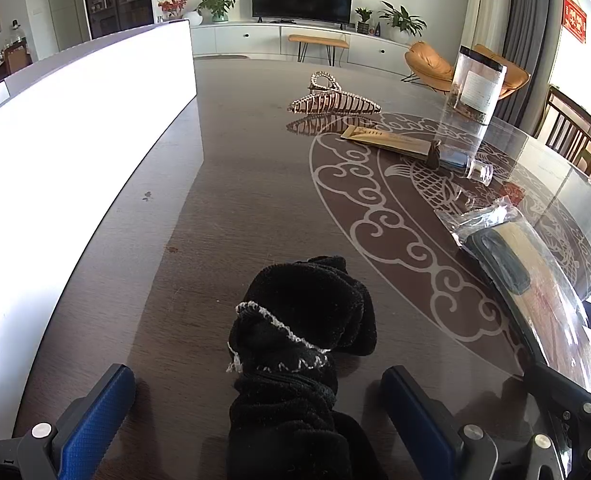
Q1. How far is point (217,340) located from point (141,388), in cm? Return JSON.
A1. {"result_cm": 4.3}

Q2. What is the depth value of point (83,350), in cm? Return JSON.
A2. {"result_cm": 11.1}

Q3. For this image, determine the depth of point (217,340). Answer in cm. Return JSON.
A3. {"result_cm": 12.7}

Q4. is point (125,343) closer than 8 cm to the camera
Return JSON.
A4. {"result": false}

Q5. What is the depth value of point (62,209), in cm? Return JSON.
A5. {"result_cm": 12.7}

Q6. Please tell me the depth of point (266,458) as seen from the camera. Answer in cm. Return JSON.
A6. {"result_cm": 6.3}

